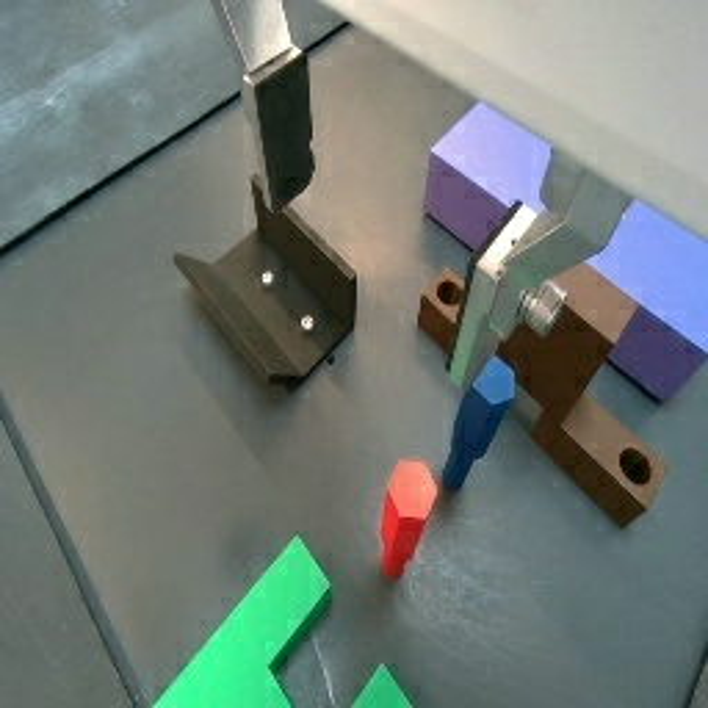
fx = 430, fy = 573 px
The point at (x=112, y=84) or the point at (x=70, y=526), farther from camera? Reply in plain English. The point at (x=112, y=84), it's more distant.
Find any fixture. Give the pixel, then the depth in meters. (x=272, y=291), 0.363 metres
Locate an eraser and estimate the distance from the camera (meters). This photo doesn't show any eraser.
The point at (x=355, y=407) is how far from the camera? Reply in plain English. The point at (x=355, y=407) sits about 0.324 metres away.
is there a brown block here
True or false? true
